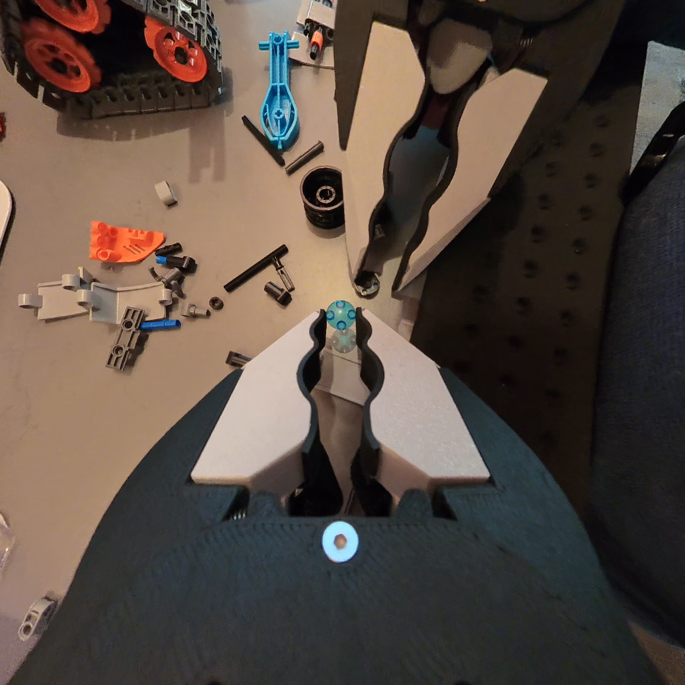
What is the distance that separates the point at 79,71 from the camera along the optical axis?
0.20 metres

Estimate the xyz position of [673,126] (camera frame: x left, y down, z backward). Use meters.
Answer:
(-0.160, -0.105, -0.139)

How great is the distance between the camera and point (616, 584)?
16.1 cm

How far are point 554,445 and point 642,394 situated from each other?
41 millimetres

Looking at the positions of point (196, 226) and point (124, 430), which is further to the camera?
point (196, 226)

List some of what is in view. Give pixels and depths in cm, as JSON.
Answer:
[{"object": "grey desk", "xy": [111, 426], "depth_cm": 16.9}, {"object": "black wheel hub", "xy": [323, 200], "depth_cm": 17.6}]

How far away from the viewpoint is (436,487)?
2.44 inches

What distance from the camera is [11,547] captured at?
15.9 cm

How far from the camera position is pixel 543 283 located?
155 mm

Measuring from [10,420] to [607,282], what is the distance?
0.35 m

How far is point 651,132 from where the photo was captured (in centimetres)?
18.7

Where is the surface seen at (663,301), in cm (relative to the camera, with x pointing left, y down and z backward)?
(-13.5, -1.7, -12.1)

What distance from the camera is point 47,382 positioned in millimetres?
175

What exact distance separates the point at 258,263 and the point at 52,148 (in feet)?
0.59

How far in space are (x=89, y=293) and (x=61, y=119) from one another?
0.510ft

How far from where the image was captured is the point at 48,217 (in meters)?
0.20

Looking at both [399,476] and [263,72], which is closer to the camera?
[399,476]

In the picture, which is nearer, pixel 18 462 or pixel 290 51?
pixel 18 462
